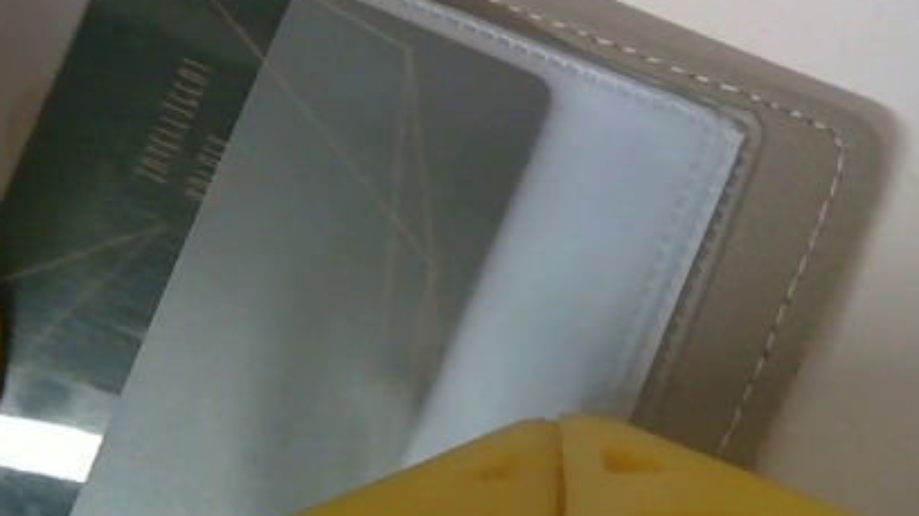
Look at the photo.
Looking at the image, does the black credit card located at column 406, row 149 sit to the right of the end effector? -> No
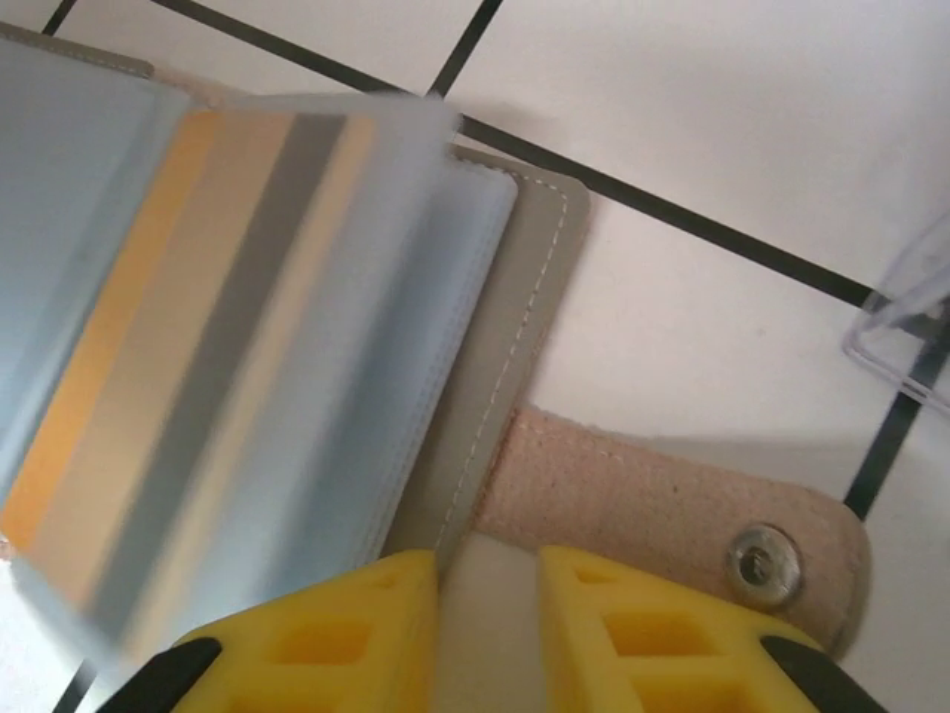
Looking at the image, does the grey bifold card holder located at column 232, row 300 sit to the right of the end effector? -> No
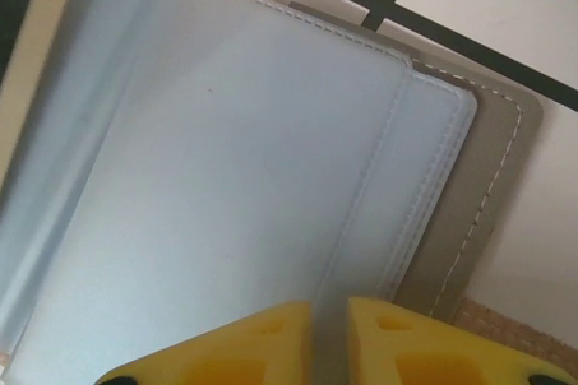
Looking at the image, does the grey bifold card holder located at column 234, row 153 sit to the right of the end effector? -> No
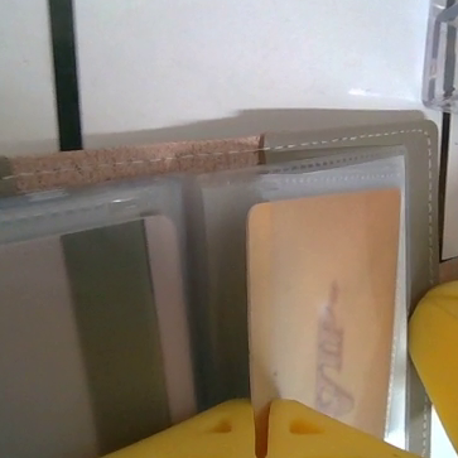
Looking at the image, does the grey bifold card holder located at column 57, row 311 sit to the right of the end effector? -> No
